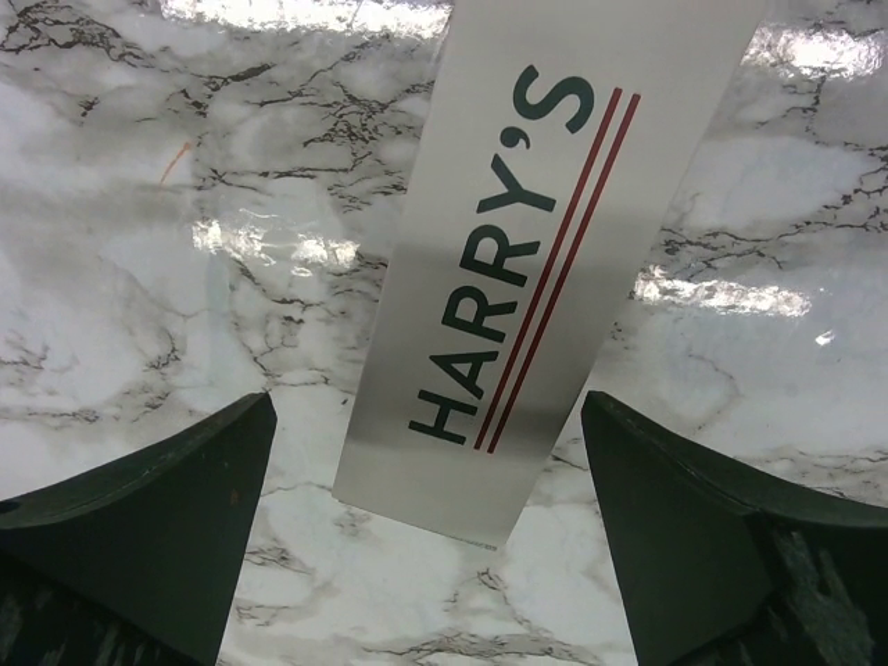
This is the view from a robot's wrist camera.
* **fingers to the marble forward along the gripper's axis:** 6.3 centimetres
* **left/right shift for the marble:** Left by 6.4 centimetres
